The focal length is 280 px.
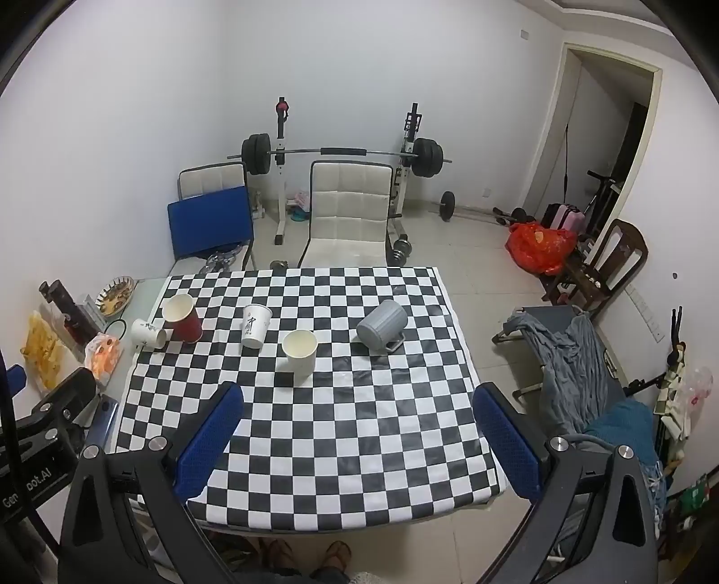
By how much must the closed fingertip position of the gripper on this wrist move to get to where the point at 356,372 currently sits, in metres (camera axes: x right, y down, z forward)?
(-0.003, 0.115, 0.485)

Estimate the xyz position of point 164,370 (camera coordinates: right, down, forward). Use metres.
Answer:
(-0.478, 0.162, 0.556)

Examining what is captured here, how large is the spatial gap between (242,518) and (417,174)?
7.482 ft

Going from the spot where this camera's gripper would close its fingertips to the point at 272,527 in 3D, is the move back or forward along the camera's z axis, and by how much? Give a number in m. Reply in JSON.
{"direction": "forward", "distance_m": 0.241}

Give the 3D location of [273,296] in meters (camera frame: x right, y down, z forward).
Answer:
(-0.231, -0.024, 0.746)

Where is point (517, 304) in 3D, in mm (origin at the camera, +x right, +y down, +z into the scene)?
(1211, -6, 1850)

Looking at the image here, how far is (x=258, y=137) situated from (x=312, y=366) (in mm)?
1815

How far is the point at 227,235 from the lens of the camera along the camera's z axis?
4.351ft

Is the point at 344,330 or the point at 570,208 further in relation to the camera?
the point at 570,208

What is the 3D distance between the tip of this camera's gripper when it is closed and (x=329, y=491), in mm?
438

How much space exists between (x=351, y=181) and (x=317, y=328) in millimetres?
872

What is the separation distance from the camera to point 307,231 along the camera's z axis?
222.5cm

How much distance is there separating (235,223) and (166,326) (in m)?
0.838

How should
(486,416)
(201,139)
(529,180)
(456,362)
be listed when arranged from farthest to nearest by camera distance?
(529,180), (201,139), (456,362), (486,416)

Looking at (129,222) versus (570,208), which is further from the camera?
(570,208)

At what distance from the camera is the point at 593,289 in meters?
1.425

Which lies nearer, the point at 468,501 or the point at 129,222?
the point at 468,501

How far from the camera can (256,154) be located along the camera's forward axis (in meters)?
1.661

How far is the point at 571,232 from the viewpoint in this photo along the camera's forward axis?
1.824m

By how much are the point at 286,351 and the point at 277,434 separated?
17.4cm

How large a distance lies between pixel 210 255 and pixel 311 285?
0.862 meters

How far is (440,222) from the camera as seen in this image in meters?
2.536

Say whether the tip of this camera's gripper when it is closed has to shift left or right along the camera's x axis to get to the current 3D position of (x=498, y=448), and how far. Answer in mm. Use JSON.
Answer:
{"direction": "right", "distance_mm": 52}

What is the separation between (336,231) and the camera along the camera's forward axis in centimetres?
141.5

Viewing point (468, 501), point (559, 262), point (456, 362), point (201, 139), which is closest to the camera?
point (468, 501)

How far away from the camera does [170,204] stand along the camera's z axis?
1.134 metres

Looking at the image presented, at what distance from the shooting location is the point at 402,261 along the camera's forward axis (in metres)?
1.929
